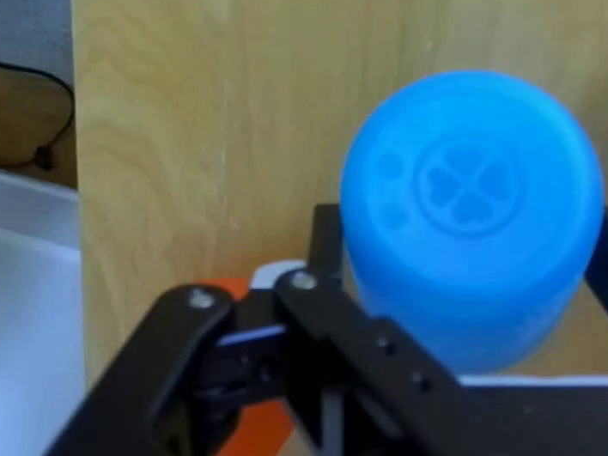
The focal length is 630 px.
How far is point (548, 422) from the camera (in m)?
0.09
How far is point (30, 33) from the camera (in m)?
1.16
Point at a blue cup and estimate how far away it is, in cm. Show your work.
Position in the image: (473, 192)
Opposite edges: (353, 140), (579, 281)
Apparent span = √((579 - 353)² + (281 - 140)²) = 266 px
Real span ≈ 5.6 cm
Distance = focal length × real span / apparent span = 630 × 5.6 / 266 = 13.3 cm
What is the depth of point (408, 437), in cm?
7.7
